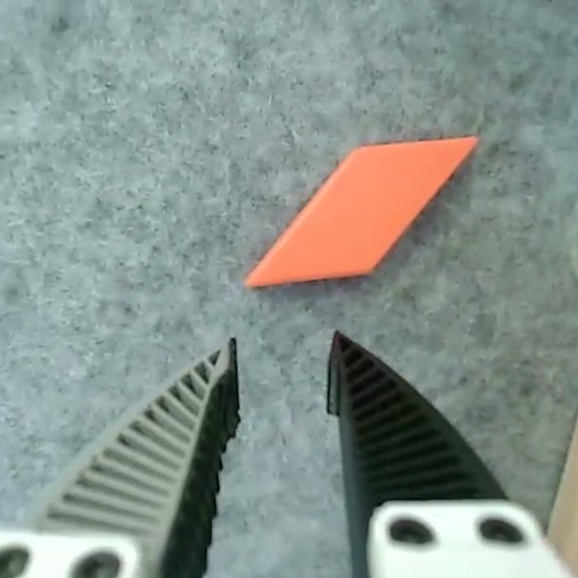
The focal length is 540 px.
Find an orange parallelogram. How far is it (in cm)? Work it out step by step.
Pixel: (363, 208)
Endpoints: (325, 182), (396, 241)
Size in pixels = sqrt((396 - 325)^2 + (241 - 182)^2) = 92 px
Real size ≈ 2.6 cm
Depth = focal length * real size / size in pixels = 540 * 2.6 / 92 = 15.3 cm
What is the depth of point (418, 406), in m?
0.097
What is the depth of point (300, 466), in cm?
16.3
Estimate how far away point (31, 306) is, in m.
0.154
